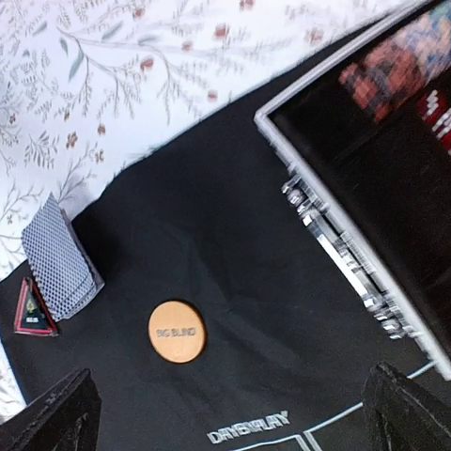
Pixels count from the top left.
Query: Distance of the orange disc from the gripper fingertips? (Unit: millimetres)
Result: ~148 millimeters
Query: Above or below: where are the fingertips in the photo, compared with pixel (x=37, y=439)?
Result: above
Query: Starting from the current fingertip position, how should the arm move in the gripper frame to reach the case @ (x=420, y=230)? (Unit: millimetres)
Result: right by 124 millimeters / up by 6 millimeters / forward by 99 millimeters
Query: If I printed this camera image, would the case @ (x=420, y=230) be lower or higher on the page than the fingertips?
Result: higher
